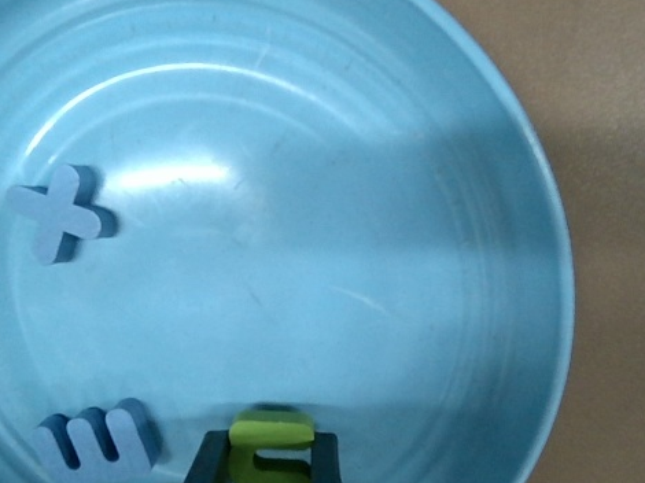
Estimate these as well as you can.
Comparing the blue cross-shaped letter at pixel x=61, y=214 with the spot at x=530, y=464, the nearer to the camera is the spot at x=530, y=464.
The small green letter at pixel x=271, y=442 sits 149 millimetres from the camera.
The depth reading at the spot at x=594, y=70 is 144 millimetres.
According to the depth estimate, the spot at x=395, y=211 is 148 millimetres from the camera.
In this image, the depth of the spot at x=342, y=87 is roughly 143 millimetres.
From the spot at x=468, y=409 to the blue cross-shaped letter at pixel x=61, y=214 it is 130 millimetres.
